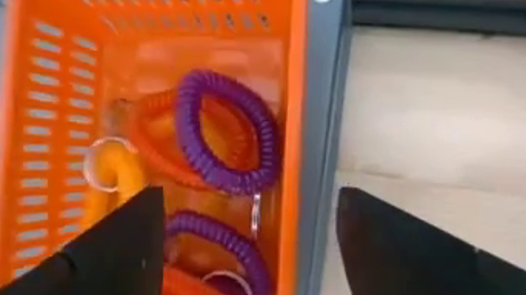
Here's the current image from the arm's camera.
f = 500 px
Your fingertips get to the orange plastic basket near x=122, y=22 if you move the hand 2.0 inches left, 0.7 inches up and 5.3 inches forward.
